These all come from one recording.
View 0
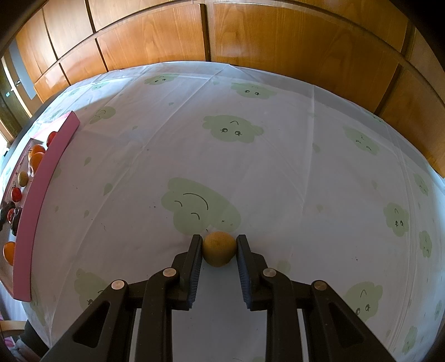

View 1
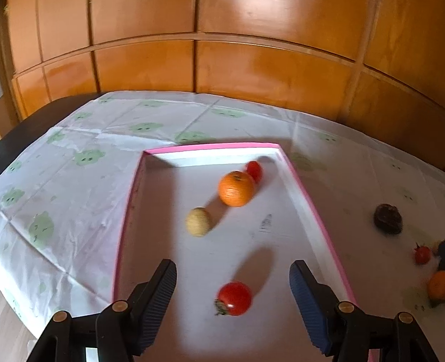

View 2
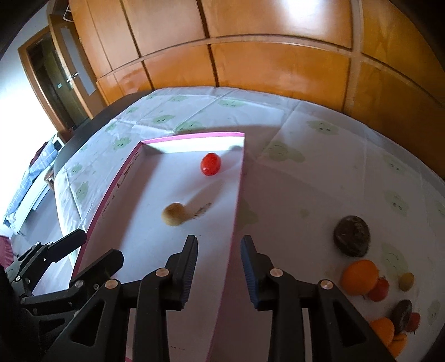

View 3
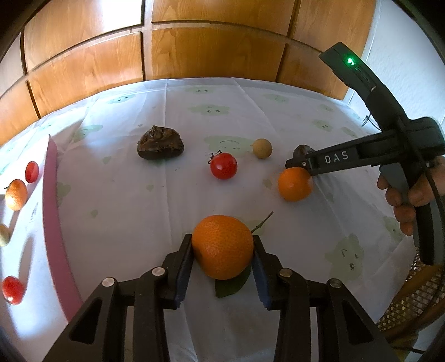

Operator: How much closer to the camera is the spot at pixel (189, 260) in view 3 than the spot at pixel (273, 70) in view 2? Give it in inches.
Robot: 9.0
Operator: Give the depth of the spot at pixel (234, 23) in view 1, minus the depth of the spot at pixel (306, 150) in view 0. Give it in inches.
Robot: 9.6
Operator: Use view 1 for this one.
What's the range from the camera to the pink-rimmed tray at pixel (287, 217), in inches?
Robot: 9.2
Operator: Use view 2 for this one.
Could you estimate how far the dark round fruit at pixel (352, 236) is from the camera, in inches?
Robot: 5.2
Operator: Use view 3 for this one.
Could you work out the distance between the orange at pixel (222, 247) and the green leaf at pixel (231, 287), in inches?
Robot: 1.6
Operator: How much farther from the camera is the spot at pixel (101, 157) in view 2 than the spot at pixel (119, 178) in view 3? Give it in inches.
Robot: 7.5
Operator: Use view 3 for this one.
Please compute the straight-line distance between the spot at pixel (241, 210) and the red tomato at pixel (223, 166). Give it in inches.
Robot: 1.7
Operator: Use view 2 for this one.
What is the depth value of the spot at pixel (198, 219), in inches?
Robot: 7.6
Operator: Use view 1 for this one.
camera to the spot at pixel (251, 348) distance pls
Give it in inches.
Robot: 5.2
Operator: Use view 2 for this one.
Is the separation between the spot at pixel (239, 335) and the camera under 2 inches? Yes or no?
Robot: no
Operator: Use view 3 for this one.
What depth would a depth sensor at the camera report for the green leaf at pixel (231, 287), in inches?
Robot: 4.3
